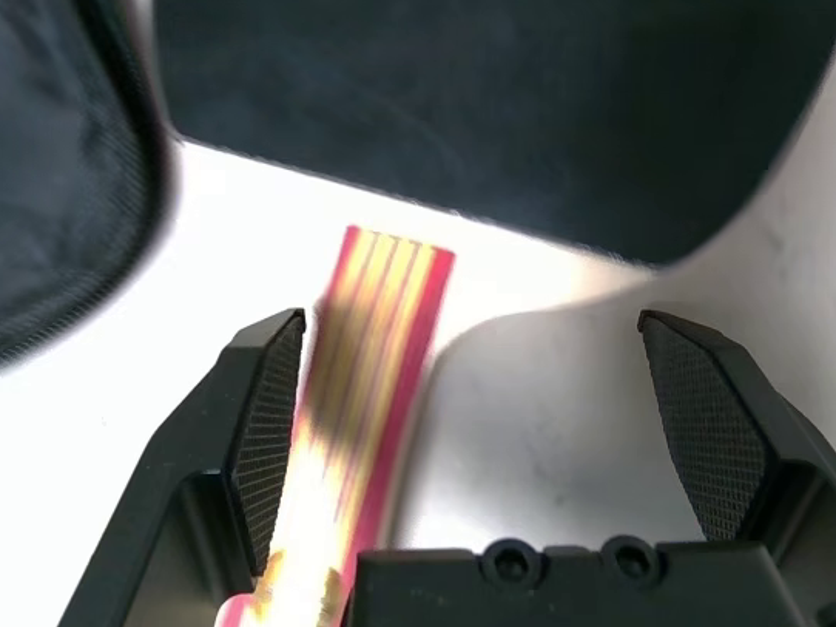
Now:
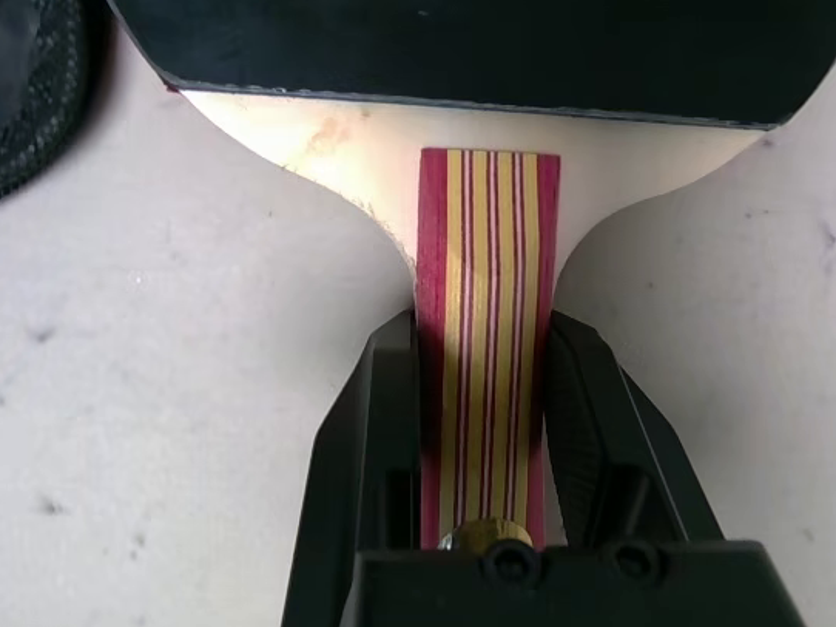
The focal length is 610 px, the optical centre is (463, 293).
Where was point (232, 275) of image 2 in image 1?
hidden
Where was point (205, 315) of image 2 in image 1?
hidden
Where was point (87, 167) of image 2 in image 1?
[112, 337]
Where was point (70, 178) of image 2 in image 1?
[101, 346]
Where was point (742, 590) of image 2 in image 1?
on the gripper
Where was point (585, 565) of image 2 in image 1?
on the gripper
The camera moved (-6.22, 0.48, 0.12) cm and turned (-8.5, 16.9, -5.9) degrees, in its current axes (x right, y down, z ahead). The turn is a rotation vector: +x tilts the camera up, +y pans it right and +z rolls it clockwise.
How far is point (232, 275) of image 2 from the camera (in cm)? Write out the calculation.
Same point in image 1: hidden, so can't triangulate
Depth by eye ≈ 14.1 cm
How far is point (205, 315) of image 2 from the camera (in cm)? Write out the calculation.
Same point in image 1: hidden, so can't triangulate
Depth by eye ≈ 14.2 cm
